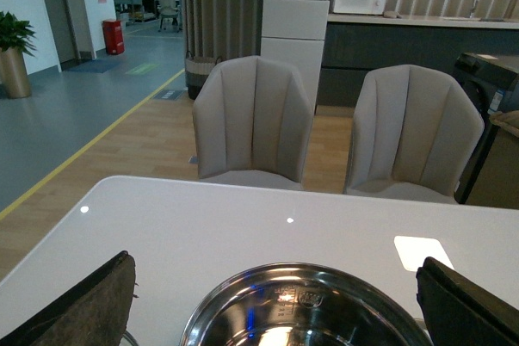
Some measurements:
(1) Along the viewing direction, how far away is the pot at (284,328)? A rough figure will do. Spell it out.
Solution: Forty centimetres.
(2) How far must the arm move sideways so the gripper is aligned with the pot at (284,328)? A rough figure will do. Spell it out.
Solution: Right four centimetres.
